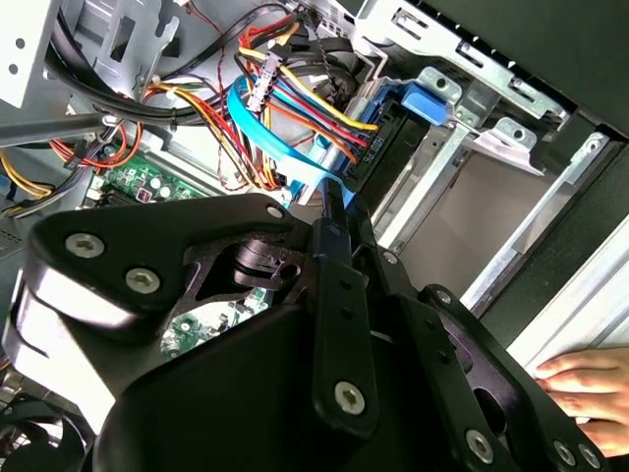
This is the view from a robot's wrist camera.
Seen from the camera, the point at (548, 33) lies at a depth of 12.6 cm.
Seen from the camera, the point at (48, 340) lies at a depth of 6.9 cm.
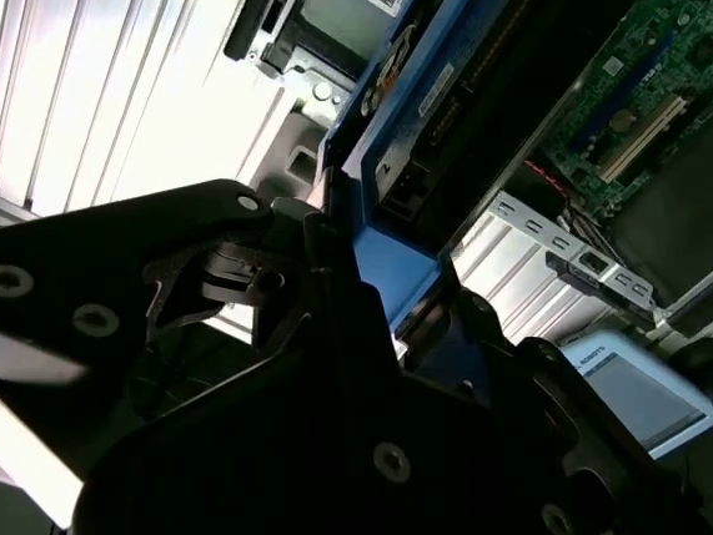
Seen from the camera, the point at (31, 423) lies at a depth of 6.2 cm.
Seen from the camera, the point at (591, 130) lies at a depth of 42.6 cm.
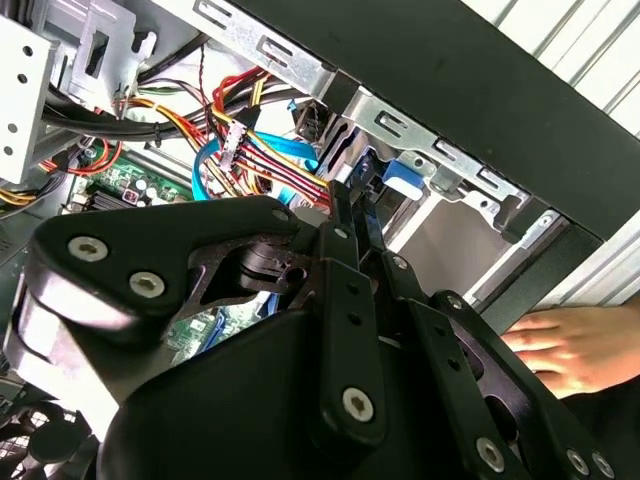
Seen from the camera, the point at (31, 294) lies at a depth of 6.9 cm.
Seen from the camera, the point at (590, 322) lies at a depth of 39.6 cm.
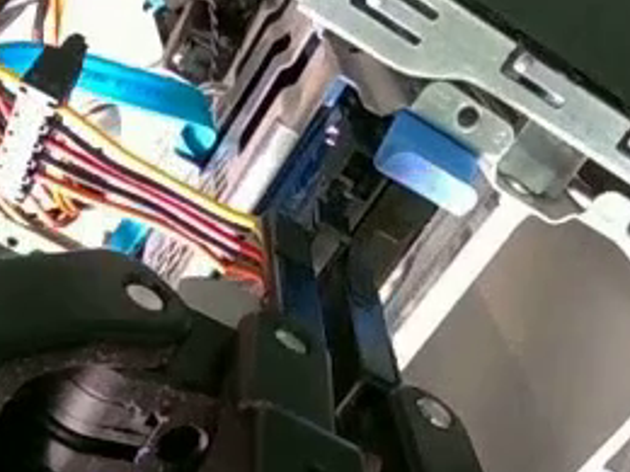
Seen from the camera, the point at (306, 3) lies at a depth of 13.8 cm.
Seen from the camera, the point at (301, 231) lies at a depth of 15.4 cm.
